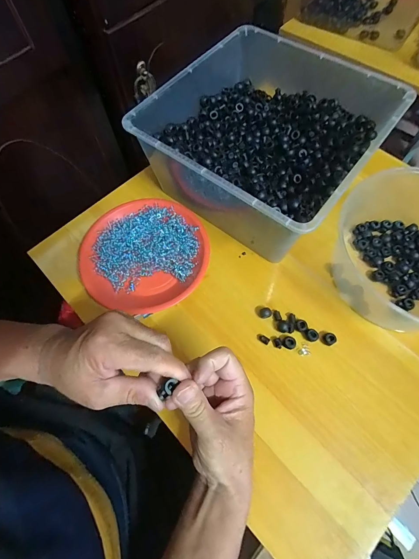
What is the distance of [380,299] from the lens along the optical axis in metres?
0.420

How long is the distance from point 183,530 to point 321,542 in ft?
0.522

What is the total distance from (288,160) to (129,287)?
33.1 centimetres

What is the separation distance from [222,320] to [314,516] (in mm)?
244

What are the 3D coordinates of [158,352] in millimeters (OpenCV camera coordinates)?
(-43, 61, 246)

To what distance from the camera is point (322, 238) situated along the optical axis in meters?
0.475

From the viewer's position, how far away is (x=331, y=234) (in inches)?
18.77

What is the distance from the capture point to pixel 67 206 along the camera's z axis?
28.21 inches

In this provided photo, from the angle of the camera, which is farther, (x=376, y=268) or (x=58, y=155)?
(x=58, y=155)

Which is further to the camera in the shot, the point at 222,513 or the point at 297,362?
the point at 297,362

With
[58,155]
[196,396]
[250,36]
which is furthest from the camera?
[58,155]

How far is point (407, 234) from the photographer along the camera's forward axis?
46.9 cm

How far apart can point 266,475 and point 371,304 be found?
263 millimetres

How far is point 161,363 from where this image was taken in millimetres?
245

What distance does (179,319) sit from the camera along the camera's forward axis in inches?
16.72

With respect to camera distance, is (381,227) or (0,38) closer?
(0,38)

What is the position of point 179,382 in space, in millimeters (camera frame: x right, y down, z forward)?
(-26, 88, 253)

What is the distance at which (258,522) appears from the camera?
1.096 feet

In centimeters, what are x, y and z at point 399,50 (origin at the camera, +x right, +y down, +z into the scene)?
(45.5, -54.8, 69.6)

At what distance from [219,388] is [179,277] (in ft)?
0.664

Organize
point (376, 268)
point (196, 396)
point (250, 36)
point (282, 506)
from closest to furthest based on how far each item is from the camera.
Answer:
point (196, 396), point (282, 506), point (376, 268), point (250, 36)

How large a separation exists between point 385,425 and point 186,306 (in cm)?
29.6

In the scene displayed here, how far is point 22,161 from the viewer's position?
21.83 inches
